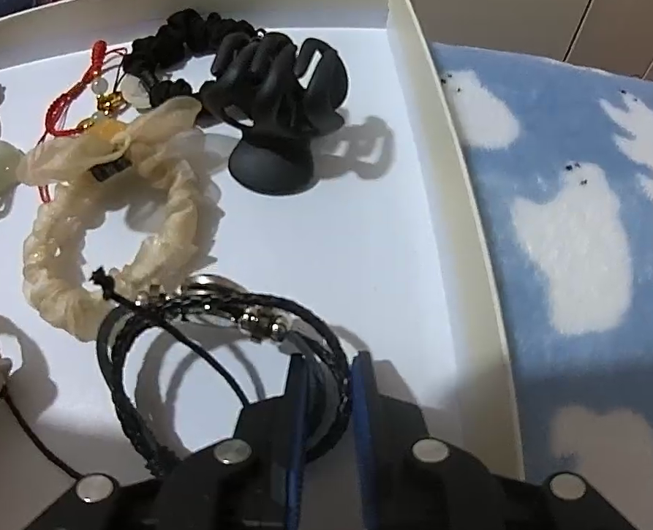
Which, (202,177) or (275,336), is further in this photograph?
(202,177)

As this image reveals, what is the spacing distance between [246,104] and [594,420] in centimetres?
15.5

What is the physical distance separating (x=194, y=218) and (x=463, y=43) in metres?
0.989

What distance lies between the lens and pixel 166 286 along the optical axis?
0.139m

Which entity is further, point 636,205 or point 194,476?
point 636,205

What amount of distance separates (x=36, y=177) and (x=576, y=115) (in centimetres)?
23.2

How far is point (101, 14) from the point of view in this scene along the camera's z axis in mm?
177

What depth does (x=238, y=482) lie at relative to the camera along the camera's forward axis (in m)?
0.073

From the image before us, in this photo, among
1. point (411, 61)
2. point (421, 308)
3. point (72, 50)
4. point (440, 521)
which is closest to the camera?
point (440, 521)

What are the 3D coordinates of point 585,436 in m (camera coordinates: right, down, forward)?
(0.086, 0.058, 0.124)

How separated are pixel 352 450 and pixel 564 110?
0.576ft

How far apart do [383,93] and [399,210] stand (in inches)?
2.35

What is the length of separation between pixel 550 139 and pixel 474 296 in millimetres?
101

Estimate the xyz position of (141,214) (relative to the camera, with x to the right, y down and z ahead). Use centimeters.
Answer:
(-6.7, -1.8, 15.4)

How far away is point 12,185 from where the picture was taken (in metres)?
0.158

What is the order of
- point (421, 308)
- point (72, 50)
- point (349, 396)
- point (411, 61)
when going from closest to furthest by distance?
point (349, 396) → point (421, 308) → point (411, 61) → point (72, 50)

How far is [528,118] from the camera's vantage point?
0.180 metres

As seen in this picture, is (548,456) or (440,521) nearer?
(440,521)

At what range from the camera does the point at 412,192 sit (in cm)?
16.1

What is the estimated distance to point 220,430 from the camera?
0.126 meters

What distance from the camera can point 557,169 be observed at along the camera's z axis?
0.168 meters

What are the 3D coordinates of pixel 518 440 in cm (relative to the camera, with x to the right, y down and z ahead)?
(4.5, 4.2, 9.4)

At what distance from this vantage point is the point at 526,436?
126 millimetres
